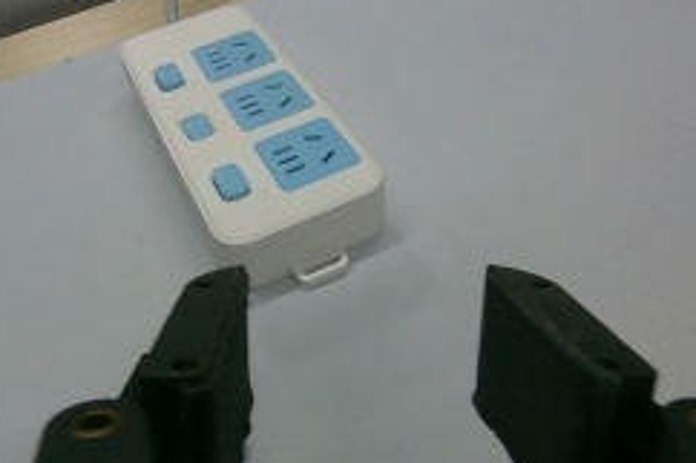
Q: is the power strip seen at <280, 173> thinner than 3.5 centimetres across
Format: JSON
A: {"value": false}
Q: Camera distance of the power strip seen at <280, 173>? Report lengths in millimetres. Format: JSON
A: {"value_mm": 245}
